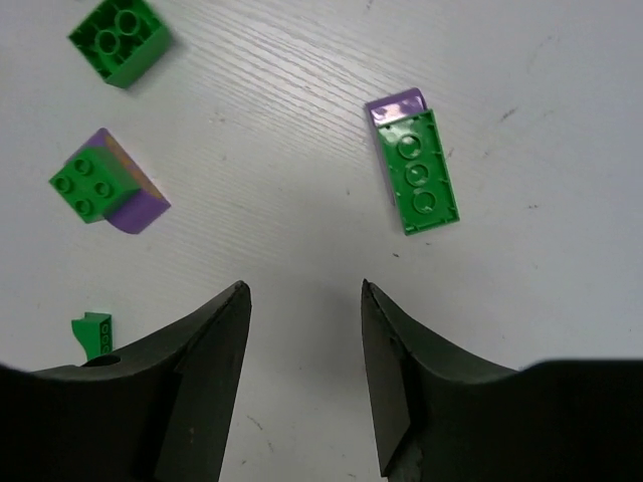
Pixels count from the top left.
### If the purple brick near (148, 203) slides left in the image, does the sideways gap between it and the green brick near (412, 148) get smaller?
No.

### A person facing toward the camera: which side of the purple brick near (148, 203) is the green brick near (412, 148) on for them, left or right?
Left.

